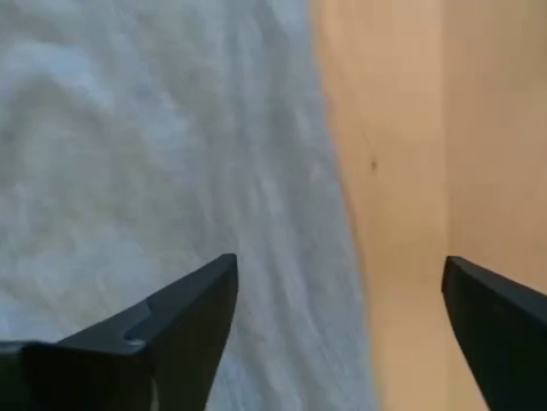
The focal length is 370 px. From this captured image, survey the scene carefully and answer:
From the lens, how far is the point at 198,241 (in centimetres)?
14.6

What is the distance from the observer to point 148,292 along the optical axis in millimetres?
149

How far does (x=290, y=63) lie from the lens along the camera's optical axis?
0.464 ft

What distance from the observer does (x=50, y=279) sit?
0.496ft

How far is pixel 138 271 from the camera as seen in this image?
149mm

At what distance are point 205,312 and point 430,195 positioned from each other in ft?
0.323

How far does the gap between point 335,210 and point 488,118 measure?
2.68 inches

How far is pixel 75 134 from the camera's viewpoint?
0.488 ft

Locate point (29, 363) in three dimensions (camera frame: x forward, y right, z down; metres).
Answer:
(0.037, -0.024, 0.015)

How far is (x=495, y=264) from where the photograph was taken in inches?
5.39

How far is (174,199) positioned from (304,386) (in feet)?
0.295

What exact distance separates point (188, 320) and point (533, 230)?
134 mm

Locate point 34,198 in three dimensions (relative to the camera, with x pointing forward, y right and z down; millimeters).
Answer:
(151, -94, -3)

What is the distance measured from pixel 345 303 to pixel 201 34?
11.8 centimetres

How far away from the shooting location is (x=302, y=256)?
0.469ft

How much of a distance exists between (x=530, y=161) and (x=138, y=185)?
152 millimetres

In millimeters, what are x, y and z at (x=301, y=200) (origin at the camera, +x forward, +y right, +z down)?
(142, 11, -2)

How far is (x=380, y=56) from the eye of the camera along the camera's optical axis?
0.455 ft
